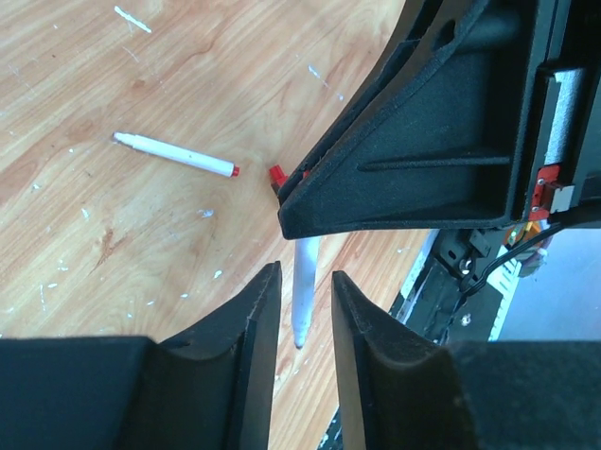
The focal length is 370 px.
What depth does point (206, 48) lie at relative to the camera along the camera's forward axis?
11.02 inches

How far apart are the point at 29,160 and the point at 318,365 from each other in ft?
0.77

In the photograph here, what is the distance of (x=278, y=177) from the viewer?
0.916ft

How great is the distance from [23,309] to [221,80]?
0.20 m

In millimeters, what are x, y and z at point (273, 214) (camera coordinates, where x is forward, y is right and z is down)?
(282, -21, -8)

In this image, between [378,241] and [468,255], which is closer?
[378,241]

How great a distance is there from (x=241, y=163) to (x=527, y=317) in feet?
1.14

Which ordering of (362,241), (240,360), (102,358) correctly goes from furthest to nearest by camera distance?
1. (362,241)
2. (240,360)
3. (102,358)

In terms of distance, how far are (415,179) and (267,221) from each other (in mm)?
163

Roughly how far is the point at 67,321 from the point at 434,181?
21.3 cm

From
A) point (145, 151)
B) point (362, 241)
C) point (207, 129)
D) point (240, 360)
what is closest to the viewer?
point (240, 360)

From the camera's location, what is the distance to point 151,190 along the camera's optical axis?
24.6cm

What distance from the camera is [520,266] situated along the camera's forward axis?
405 mm

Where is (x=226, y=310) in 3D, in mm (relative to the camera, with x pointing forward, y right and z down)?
(98, -20, 23)

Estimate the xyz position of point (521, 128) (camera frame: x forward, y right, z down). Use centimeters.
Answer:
(11.1, 6.8, -3.0)

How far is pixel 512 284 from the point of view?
39.3cm

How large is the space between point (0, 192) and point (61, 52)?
3.80 inches

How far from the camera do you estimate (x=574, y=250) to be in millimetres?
457

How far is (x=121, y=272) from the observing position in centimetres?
23.0

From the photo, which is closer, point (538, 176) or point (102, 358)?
point (102, 358)

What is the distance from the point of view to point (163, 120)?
0.26 m

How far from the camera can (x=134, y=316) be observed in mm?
230

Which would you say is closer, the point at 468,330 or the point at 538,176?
the point at 538,176
